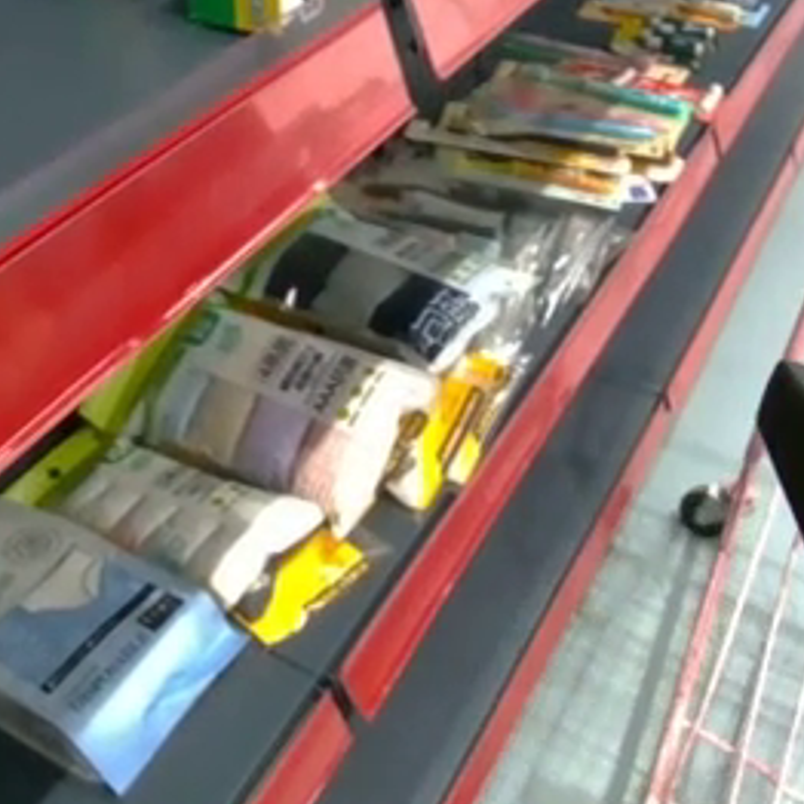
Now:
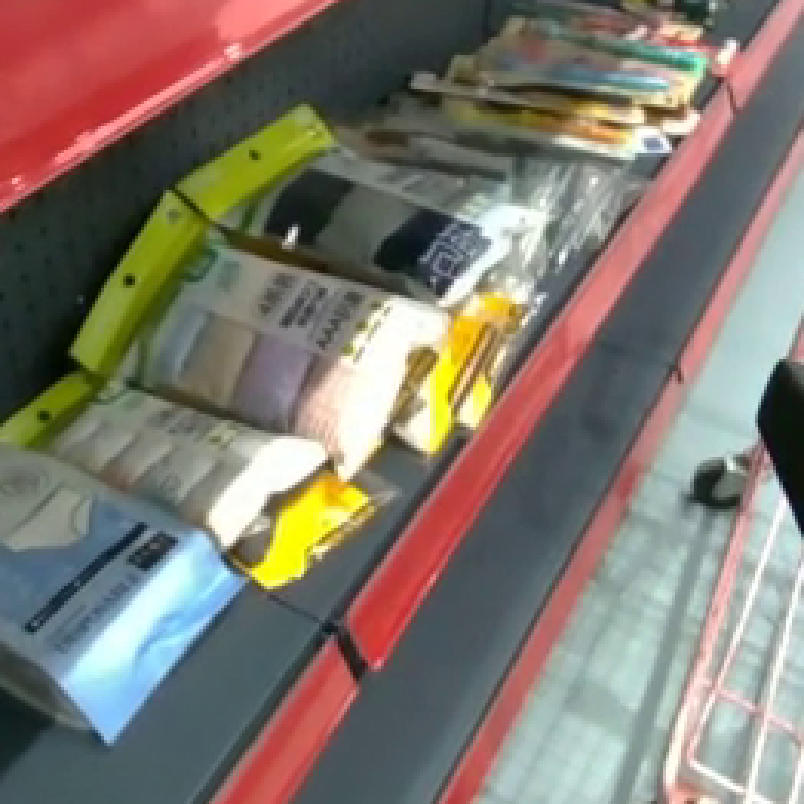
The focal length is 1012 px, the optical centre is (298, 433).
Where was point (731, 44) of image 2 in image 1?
[716, 89]
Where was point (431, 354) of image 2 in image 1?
[421, 416]
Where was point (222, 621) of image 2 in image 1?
[224, 677]
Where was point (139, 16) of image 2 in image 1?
[162, 246]
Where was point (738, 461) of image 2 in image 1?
[720, 493]
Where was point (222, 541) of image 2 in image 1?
[225, 600]
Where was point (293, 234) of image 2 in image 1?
[291, 297]
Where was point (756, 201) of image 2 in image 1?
[744, 229]
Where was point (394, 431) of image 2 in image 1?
[386, 488]
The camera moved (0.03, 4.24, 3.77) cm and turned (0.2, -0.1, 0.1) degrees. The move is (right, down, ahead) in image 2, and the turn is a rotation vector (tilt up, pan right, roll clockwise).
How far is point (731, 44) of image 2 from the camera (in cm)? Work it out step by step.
In image 1: (716, 89)
Lens distortion: small
Without the rotation = (716, 89) rotated by (-0.2, 0.1, -0.1) degrees = (717, 92)
Shift in y = 92 - 44 = 48 px
Pixels from centre = 92 - 433 = -341 px
Depth = (focal length · move down - pixels from centre · move ahead) / shift = (1012 · 4.24 - (-341) · 3.77) / 48 = (4290.88 - (-1285.57)) / 48 = 5576.45 / 48 = 116.2 cm
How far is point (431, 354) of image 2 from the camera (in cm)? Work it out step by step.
In image 1: (421, 416)
Lens distortion: small
Without the rotation = (421, 416) rotated by (-0.2, 0.1, -0.1) degrees = (423, 419)
Shift in y = 419 - 354 = 65 px
Pixels from centre = 419 - 433 = -14 px
Depth = (focal length · move down - pixels from centre · move ahead) / shift = (1012 · 4.24 - (-14) · 3.77) / 65 = (4290.88 - (-52.78)) / 65 = 4343.66 / 65 = 66.8 cm
